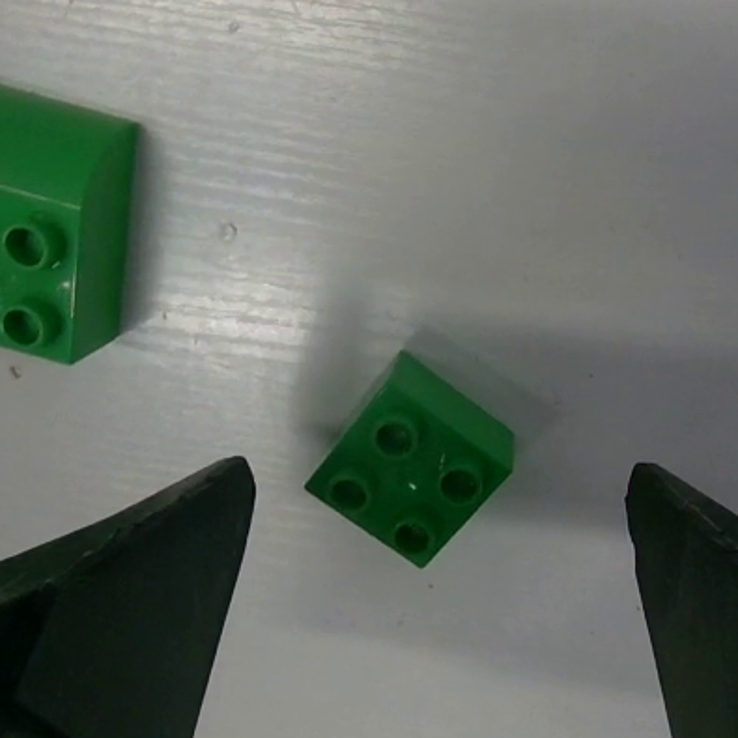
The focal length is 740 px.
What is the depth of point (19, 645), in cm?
7.5
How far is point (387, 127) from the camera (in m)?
0.141
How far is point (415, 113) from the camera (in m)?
0.140
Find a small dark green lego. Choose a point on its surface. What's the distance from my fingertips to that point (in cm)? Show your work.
Where the fingertips would meet: at (437, 479), depth ~ 14.9 cm
Small dark green lego: at (23, 172), depth ~ 13.3 cm
Forward = object depth - fingertip depth = 13.3 - 14.9 = -1.6 cm
Right of the fingertips ~ -7.5 cm
Down from the fingertips ~ -5.8 cm
Distance = sqrt(forward**2 + right**2 + down**2) = sqrt((-1.6)**2 + (-7.5)**2 + (-5.8)**2) = 9.6 cm
